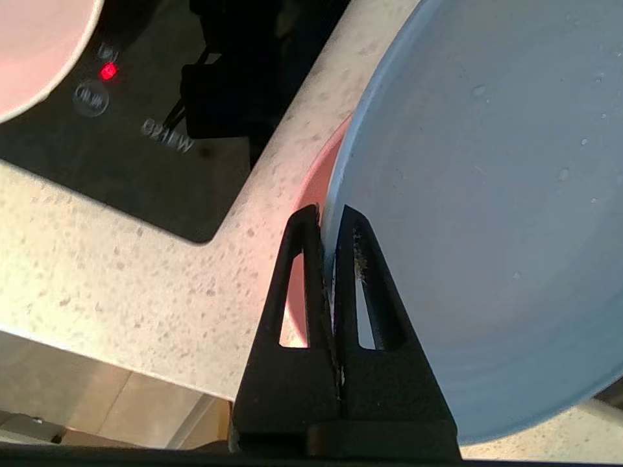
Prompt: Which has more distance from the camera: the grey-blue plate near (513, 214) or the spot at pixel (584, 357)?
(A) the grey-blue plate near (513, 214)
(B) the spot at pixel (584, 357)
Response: (B)

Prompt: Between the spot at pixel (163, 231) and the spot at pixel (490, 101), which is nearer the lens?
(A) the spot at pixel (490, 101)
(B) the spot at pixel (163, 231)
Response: (A)

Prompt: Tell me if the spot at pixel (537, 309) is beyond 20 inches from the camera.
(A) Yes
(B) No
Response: (B)

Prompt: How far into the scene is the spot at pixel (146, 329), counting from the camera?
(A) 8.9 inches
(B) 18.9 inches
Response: (A)

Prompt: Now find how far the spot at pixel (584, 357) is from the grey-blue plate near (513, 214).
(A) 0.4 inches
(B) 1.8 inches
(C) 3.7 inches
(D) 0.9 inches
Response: (C)

